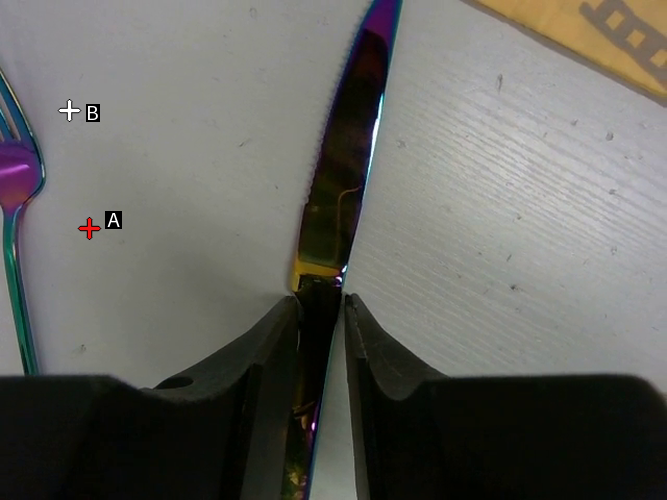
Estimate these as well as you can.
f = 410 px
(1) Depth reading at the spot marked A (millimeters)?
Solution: Approximately 151 mm.
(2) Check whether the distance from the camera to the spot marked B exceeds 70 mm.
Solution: yes
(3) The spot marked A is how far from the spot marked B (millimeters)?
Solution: It's about 43 mm.
